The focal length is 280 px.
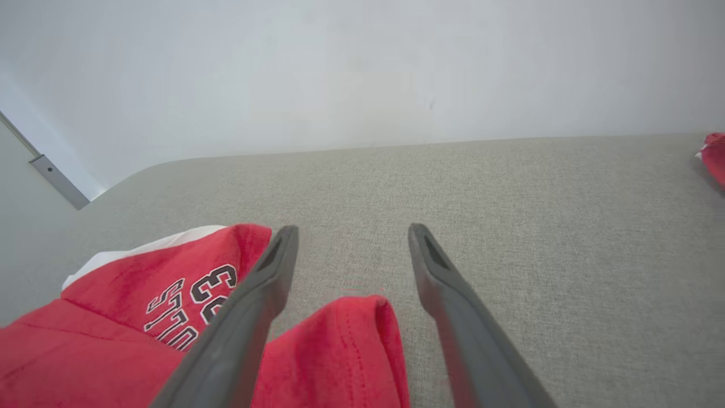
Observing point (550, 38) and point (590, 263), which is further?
point (550, 38)

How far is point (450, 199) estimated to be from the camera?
9.65 inches

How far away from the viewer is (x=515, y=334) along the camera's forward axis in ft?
0.493

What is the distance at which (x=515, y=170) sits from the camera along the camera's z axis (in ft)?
0.857

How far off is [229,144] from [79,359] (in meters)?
0.575

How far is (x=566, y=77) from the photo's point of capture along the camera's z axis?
38.5 centimetres

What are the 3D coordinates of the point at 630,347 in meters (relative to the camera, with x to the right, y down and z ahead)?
(0.133, 0.061, 0.133)

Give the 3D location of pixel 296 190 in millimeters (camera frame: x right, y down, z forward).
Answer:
(-78, -41, 321)

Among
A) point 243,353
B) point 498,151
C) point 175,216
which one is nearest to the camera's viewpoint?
point 243,353

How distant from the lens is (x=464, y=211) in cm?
23.0

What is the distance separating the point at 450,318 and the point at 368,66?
47.4cm

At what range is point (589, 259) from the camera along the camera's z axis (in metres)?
0.172

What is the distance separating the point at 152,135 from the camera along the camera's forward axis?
698 millimetres

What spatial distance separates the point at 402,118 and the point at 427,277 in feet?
1.496

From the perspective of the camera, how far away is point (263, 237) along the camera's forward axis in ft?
0.734

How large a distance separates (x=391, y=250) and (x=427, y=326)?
0.067 m

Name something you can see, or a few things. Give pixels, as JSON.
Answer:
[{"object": "rolled red hem", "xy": [354, 345]}]

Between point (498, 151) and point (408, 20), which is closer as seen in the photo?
point (498, 151)
